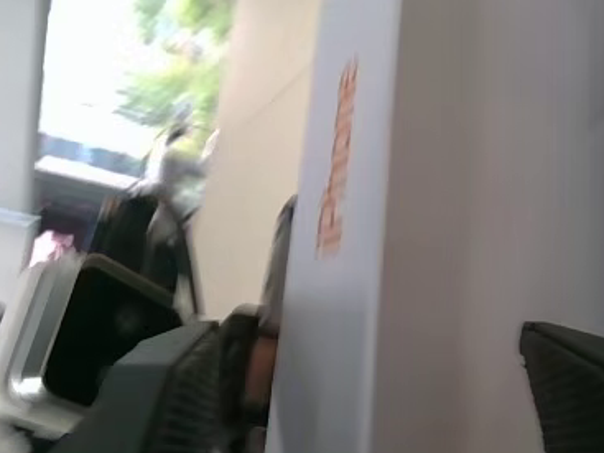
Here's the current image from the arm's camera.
Between the spot at (137,442) and the spot at (458,443), how far is it?
(a) 0.4 in
(b) 0.6 in
(c) 1.7 in
(d) 1.0 in
c
Between the spot at (580,391) and the spot at (60,414), how far is it?
(a) 3.6 in
(b) 2.5 in
(c) 5.2 in
c
Between the spot at (69,312) and the spot at (206,391), how far is it?
(a) 1.9 in
(b) 3.6 in
b
Find the distance between the spot at (580,391) and the camera.
(a) 2.9 in
(b) 1.7 in
a
Where along the depth axis is the spot at (137,442), counting from the camera?
(a) 1.8 in
(b) 0.9 in
(c) 1.2 in
(d) 2.6 in
d
Estimate the distance from the camera to the spot at (206,391).
(a) 2.2 in
(b) 3.5 in
b
What's the camera's distance to the spot at (35,323)?
(a) 3.1 in
(b) 13.6 in
(c) 6.5 in
(d) 28.4 in
c
